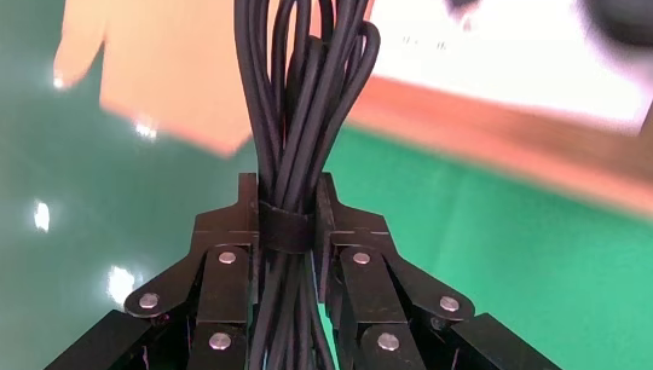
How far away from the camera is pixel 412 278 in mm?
121

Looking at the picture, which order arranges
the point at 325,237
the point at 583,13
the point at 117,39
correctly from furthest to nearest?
the point at 117,39, the point at 583,13, the point at 325,237

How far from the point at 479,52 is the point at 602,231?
0.331ft

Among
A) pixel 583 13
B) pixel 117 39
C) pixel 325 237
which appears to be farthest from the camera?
pixel 117 39

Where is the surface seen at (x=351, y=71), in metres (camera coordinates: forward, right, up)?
(0.152, 0.007, 0.032)

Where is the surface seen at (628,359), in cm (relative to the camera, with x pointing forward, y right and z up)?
(25.3, 13.3, -7.8)

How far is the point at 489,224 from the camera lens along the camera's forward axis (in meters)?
0.281

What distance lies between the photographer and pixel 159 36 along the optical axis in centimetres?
40.6

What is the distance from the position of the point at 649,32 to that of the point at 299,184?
0.562 feet

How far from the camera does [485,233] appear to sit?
0.926ft

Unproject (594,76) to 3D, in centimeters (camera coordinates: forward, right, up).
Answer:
(24.7, 11.6, 4.8)

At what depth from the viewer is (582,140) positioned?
253mm

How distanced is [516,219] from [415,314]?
17.8 centimetres

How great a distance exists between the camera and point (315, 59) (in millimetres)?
144

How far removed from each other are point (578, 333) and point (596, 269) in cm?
3.2

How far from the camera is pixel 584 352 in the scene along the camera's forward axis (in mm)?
262

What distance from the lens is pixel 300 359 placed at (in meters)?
0.152

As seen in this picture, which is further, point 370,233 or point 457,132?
point 457,132

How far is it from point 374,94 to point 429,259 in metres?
0.098

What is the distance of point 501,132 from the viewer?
0.892 ft

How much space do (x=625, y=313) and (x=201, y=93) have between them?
0.290m

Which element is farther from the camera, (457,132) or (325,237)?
(457,132)

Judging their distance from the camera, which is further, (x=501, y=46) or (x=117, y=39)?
(x=117, y=39)
